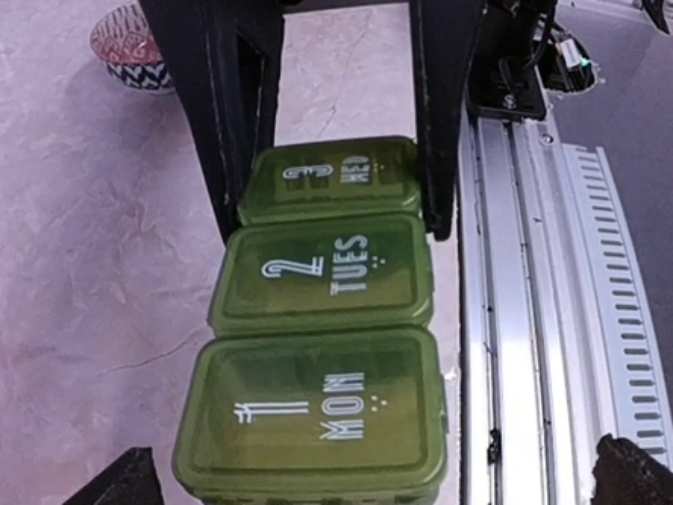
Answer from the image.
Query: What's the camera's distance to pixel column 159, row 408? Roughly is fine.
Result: Its depth is about 27 centimetres.
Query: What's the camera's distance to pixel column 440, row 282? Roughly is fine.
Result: Its depth is about 33 centimetres.
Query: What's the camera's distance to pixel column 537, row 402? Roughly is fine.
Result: Its depth is about 28 centimetres.
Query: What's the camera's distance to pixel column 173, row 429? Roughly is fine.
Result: Its depth is about 26 centimetres.
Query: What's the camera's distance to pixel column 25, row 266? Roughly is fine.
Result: Its depth is about 32 centimetres.
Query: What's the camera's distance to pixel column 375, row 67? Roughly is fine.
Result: Its depth is about 46 centimetres.
